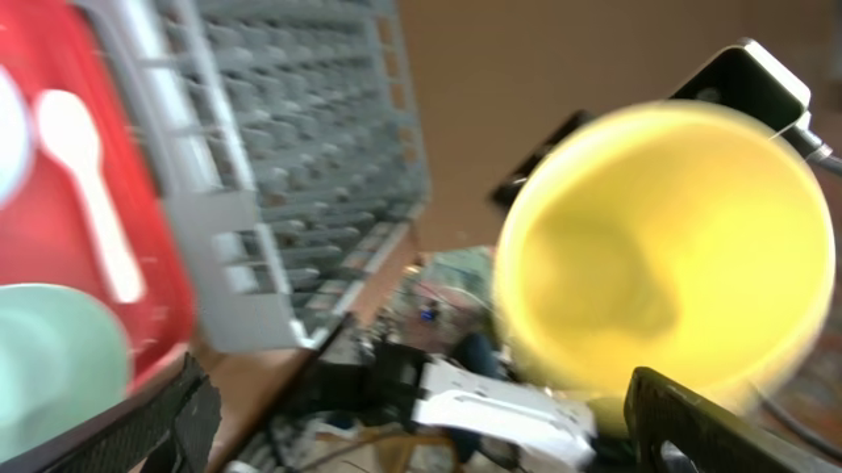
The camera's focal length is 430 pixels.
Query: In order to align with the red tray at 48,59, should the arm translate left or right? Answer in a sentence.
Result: Aligning the TCP with the red tray at 48,59 requires a shift to the left.
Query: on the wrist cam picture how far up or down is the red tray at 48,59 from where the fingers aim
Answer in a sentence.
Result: The gripper's vertical error to the red tray at 48,59, expressed in its own frame, is 5.4 centimetres up.
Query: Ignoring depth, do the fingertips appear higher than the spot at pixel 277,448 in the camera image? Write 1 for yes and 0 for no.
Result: 1.
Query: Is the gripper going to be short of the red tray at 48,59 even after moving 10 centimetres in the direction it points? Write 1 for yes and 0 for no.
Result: 1
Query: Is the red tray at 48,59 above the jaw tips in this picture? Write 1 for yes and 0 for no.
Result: 1.
